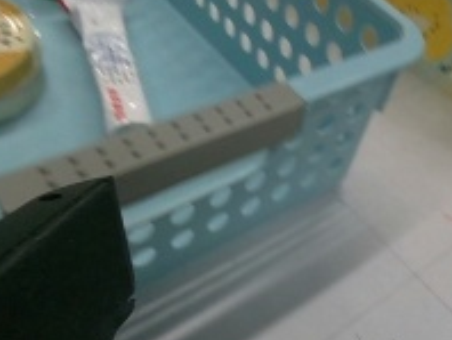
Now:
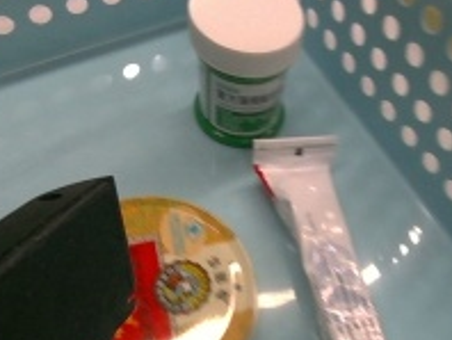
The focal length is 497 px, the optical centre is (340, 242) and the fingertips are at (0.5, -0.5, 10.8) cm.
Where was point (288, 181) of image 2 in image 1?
[82, 4]
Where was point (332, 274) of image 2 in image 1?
[104, 47]
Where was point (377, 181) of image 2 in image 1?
[155, 12]
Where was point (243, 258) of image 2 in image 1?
[27, 25]
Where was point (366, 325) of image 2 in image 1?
[125, 73]
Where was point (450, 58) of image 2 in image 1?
out of view
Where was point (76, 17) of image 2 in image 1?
out of view
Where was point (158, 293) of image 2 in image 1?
out of view
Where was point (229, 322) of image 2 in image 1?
[9, 56]
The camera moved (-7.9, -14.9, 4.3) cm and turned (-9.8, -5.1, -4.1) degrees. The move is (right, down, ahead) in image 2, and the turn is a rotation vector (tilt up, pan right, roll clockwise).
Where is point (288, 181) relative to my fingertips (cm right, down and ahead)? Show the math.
Match in image 1: (82, 4)
Lens distortion: small
With the camera's turn undone = (82, 4) rotated by (9.8, 5.1, 4.1) degrees = (134, -116)
Parallax in y = -116 - 181 = -297 px
Pixels from centre = -116 - 242 = -358 px
Depth = (focal length · move down - pixels from centre · move ahead) / parallax = (497 · (-14.9) - (-358) · 4.3) / (-297) = (-7405.3 - (-1539.4)) / (-297) = -5865.9 / (-297) = 19.8 cm
Right of the camera = (x - centre x) · depth / focal length = (288 - 340) · 19.8 / 497 = -2.1 cm
Down from the camera = (y - centre y) · depth / focal length = (181 - 242) · 19.8 / 497 = -2.4 cm
Offset = (right, down, depth) - fingertips = (-2.1, -2.4, 19.8) - (0.5, -0.5, 10.8) = (-2.6, -1.9, 9.0) cm
Between the fingers? no
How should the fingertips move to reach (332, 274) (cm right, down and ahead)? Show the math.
Match in image 1: (104, 47)
Lens distortion: small
With the camera's turn undone = (104, 47) rotated by (9.8, 5.1, 4.1) degrees = (156, -66)
Parallax in y = -66 - 274 = -340 px
Pixels from centre = -66 - 242 = -308 px
Depth = (focal length · move down - pixels from centre · move ahead) / parallax = (497 · (-14.9) - (-308) · 4.3) / (-340) = (-7405.3 - (-1324.4)) / (-340) = -6080.9 / (-340) = 17.9 cm
Right of the camera = (x - centre x) · depth / focal length = (332 - 340) · 17.9 / 497 = -0.3 cm
Down from the camera = (y - centre y) · depth / focal length = (274 - 242) · 17.9 / 497 = 1.2 cm
Offset = (right, down, depth) - fingertips = (-0.3, 1.2, 17.9) - (0.5, -0.5, 10.8) = (-0.8, 1.7, 7.1) cm
Between the fingers? no
